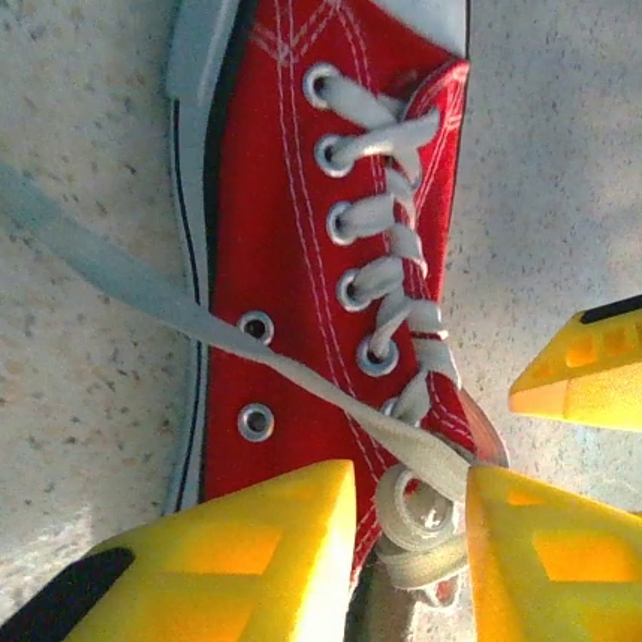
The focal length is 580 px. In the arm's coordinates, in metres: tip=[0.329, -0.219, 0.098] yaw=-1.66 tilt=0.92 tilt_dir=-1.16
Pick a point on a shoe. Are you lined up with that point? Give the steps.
Shoe: pixel (318, 74)
Spot straight below the gripper: (226, 423)
Error right in the picture ≈ 0.019 m
Error up in the picture ≈ 0.078 m
Picture right, in the arm's axes = (cos(yaw), sin(yaw)) = (cos(-1.66), sin(-1.66)) = (-0.089, -0.996)
Picture up, in the arm's axes = (-sin(yaw), cos(yaw)) = (0.996, -0.089)
Move = error right × picture right + error up × picture up = 0.019 × (-0.089, -0.996) + 0.078 × (0.996, -0.089) = (0.076, -0.026) m
New position = tip + move = (0.329, -0.219) + (0.076, -0.026) = (0.405, -0.245) m
Distance to move = √(0.076² + (-0.026)²) = 0.080 m
Lined up (within 0.02 m)? 0.080 ≥ 0.02, so no
